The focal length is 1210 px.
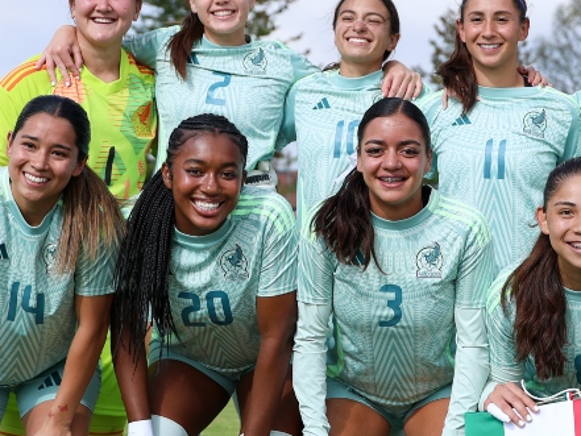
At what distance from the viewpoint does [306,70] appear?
17.2 ft

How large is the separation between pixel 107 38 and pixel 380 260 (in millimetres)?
1571

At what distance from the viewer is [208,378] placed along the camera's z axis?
14.8ft

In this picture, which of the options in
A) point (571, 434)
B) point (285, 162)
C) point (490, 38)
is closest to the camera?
point (571, 434)

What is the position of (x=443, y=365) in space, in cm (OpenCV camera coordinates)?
(54, 52, 423)

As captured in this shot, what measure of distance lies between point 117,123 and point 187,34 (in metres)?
0.48

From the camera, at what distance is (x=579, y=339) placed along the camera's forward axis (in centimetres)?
394

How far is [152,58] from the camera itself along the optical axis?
525 centimetres

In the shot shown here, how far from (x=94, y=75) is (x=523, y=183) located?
181cm

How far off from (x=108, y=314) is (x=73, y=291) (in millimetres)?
142

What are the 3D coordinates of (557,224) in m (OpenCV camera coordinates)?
(0.86, 0.02, 3.82)

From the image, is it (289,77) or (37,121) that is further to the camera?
(289,77)

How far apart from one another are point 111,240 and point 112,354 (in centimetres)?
44

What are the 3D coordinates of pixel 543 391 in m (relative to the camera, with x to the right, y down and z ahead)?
(0.87, 0.60, 4.08)

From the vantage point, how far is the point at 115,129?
16.4ft

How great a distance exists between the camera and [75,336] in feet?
14.1

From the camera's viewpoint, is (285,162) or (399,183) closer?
(399,183)

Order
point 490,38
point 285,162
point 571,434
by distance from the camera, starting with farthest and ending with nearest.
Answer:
point 285,162 → point 490,38 → point 571,434

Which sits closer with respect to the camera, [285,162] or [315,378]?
[315,378]

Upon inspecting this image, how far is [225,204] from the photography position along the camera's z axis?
4235 mm

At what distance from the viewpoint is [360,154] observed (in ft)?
13.7

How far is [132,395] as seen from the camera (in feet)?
14.0

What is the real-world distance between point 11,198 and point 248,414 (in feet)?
3.58
